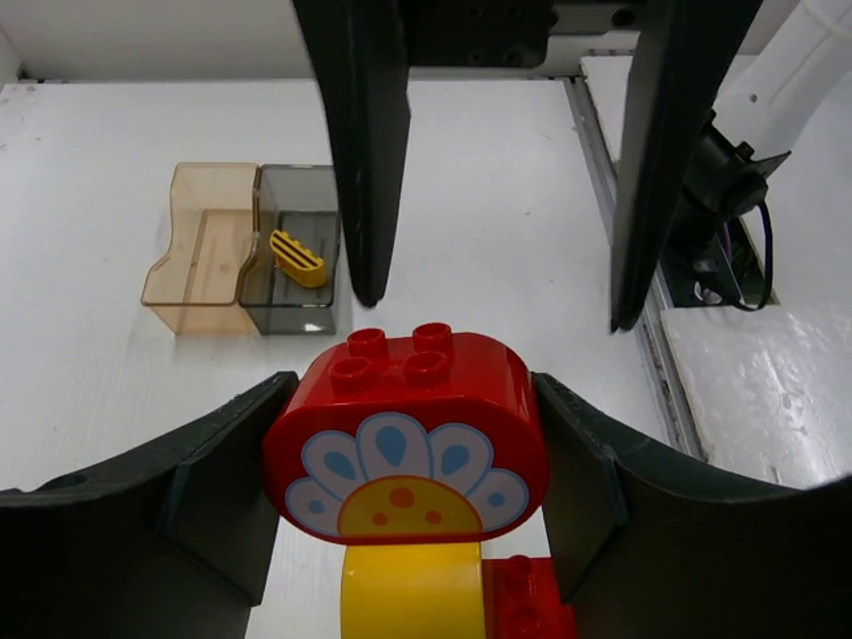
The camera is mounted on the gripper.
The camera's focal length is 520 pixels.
The span of the red rounded lego at column 406, row 439 from edge to edge is 6 cm.
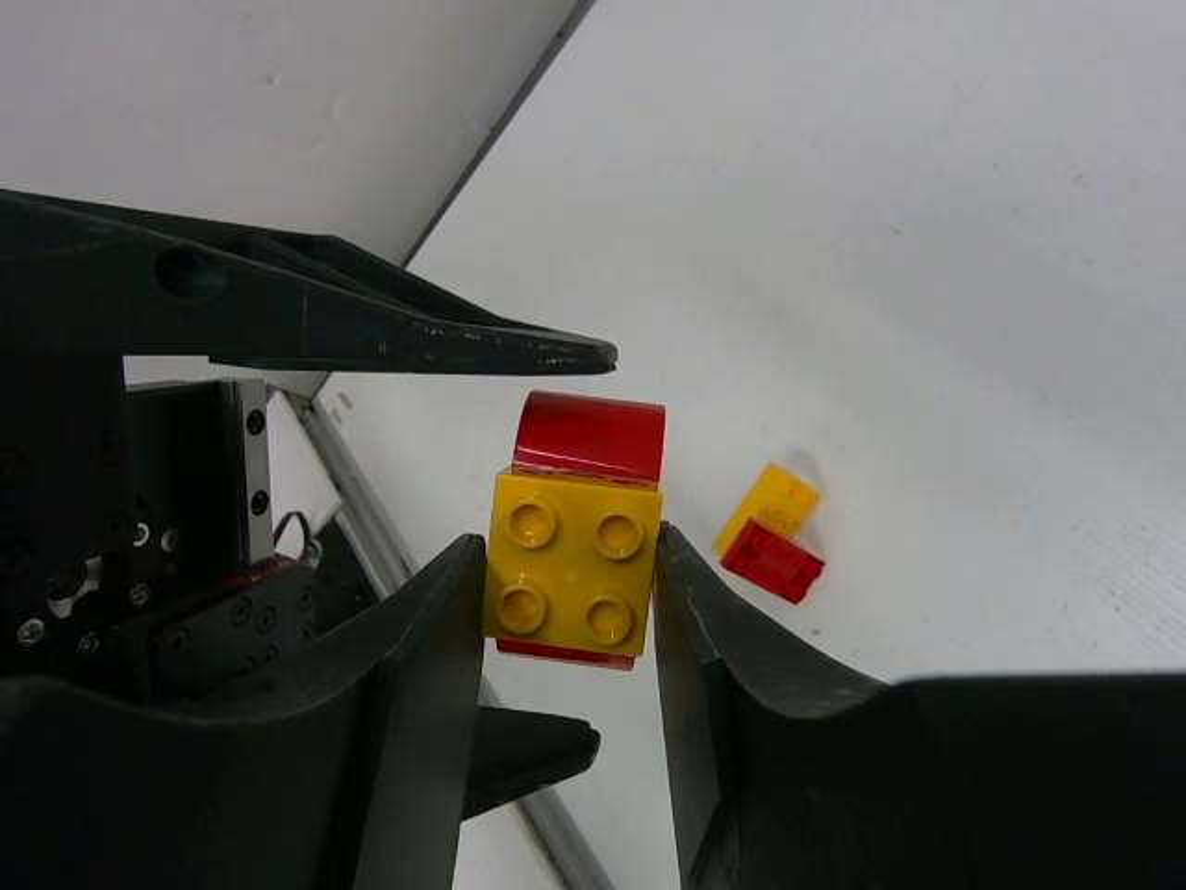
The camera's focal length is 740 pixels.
The span of the red lego at column 764, row 557 from edge to edge is 3 cm.
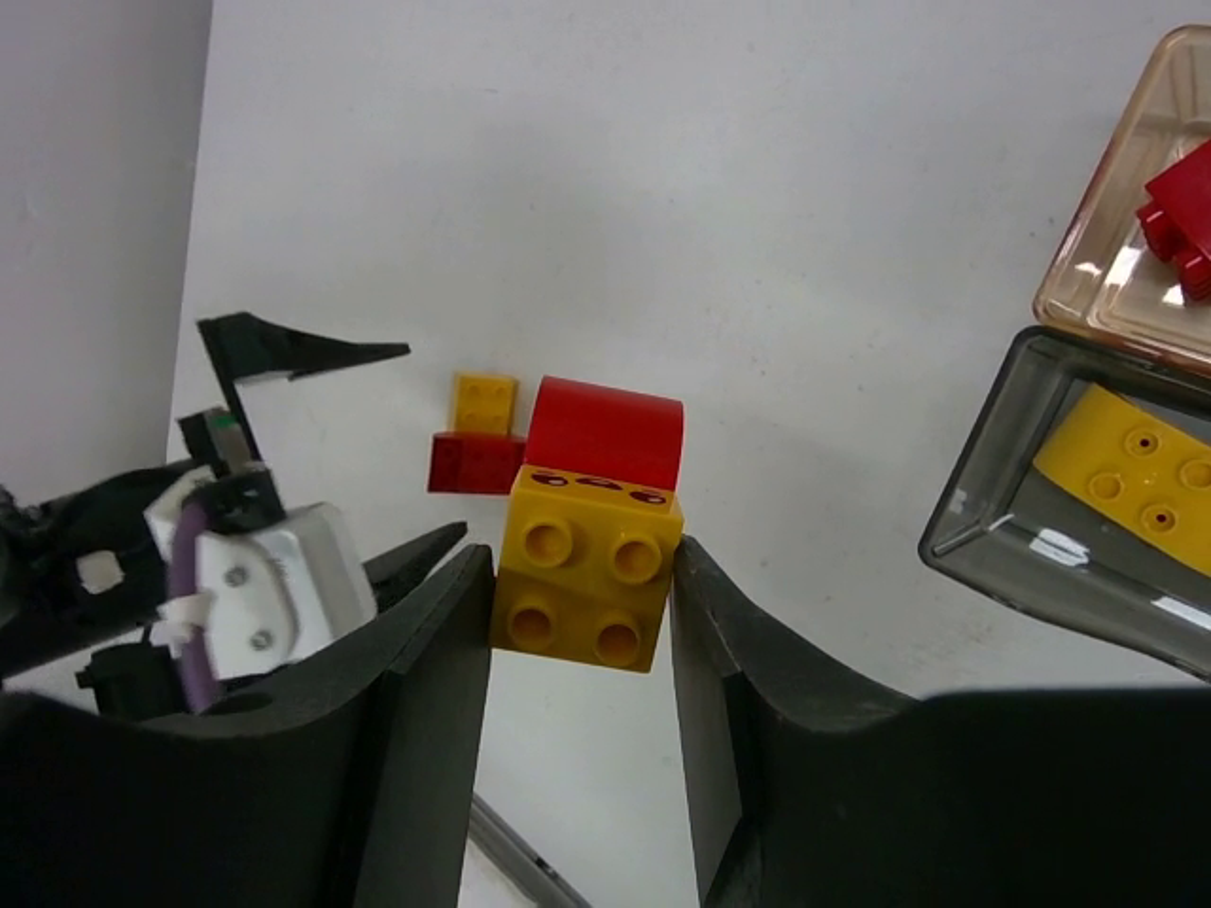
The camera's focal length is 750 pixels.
The span of the studded yellow block at column 485, row 398 from edge to edge is 3 cm.
